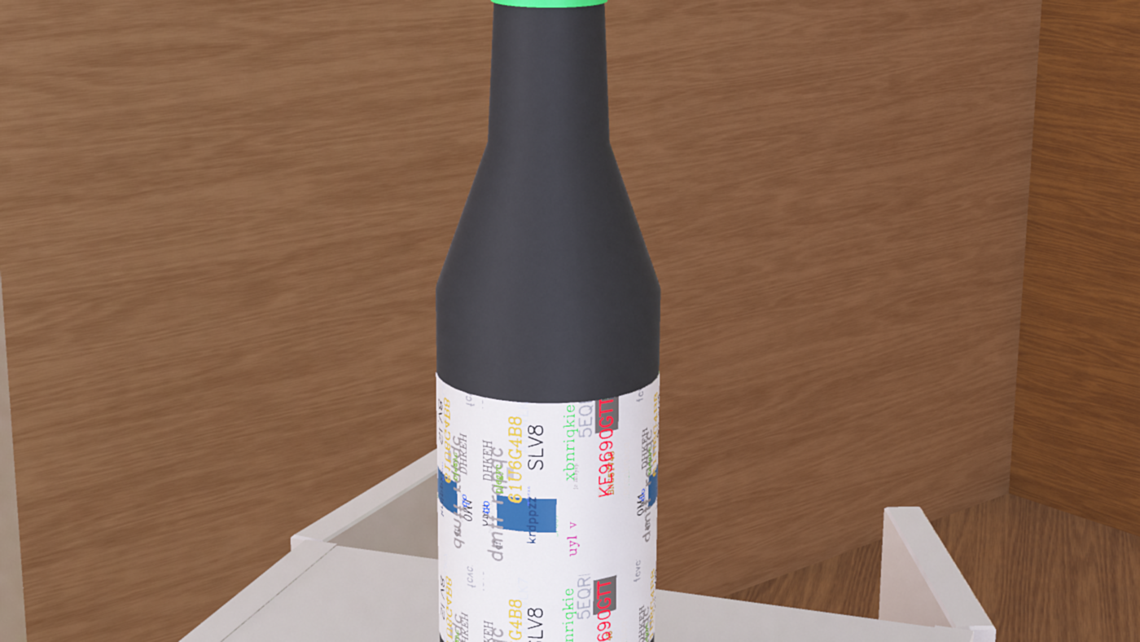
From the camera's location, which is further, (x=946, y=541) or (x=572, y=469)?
(x=946, y=541)

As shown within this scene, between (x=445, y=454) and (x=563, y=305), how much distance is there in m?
0.057

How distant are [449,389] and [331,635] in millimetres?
156

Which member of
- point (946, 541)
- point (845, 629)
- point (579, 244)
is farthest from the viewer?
point (946, 541)

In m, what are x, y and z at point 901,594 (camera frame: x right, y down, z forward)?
(0.121, 0.100, 0.752)

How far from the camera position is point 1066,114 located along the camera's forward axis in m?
4.283

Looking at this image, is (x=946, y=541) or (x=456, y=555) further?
(x=946, y=541)

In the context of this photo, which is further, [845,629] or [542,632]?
[845,629]

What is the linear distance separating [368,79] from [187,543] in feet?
2.520

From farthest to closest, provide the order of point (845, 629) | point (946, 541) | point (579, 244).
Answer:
1. point (946, 541)
2. point (845, 629)
3. point (579, 244)

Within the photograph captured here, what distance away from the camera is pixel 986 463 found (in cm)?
449.5

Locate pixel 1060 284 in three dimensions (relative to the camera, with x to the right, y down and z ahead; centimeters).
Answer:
(104.2, -7.7, 436.9)

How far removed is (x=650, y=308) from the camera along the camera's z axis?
0.536 m

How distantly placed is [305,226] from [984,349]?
1795 millimetres

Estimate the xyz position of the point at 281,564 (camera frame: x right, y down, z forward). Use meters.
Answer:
(-0.101, 0.085, 0.720)

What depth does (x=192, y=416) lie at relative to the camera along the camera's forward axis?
3.112m

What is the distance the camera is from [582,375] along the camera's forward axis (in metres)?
0.525

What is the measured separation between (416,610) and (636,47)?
2931mm

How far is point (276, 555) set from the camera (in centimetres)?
327.1

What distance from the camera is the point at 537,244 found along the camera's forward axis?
1.710 ft

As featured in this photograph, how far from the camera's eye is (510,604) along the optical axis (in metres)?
0.542

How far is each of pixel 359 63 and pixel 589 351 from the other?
270.5 cm

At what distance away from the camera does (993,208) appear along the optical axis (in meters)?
4.319
